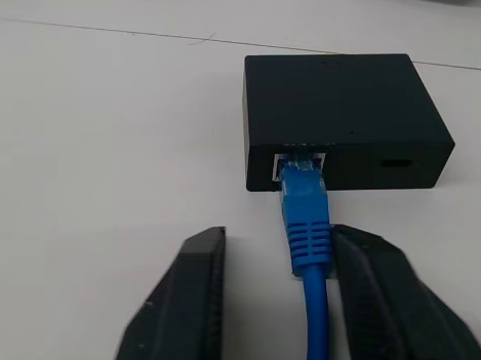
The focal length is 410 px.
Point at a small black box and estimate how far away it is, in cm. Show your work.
Pixel: (361, 111)
Opposite edges: (244, 123), (442, 120)
Apparent size = sqrt((442 - 244)**2 + (123 - 120)**2) = 198 px
True size ~ 5.8 cm
Depth = focal length * true size / apparent size = 410 * 5.8 / 198 = 12.0 cm
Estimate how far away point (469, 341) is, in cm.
6.2
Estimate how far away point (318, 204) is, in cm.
10.6
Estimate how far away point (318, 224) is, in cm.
10.3
